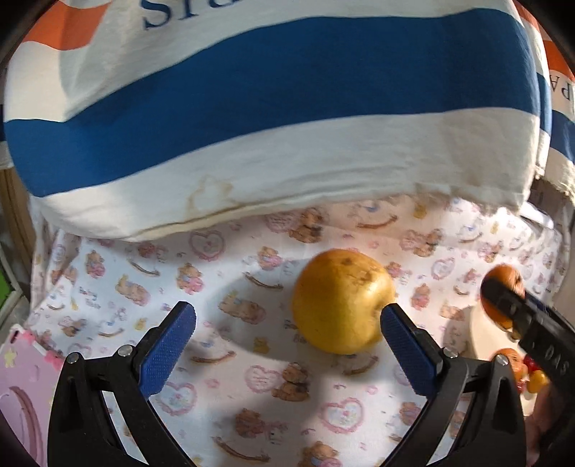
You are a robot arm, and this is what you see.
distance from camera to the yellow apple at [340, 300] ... 5.5 inches
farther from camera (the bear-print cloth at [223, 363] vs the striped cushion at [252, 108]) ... the bear-print cloth
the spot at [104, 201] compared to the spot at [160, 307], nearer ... the spot at [104, 201]
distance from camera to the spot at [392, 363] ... 6.6 inches
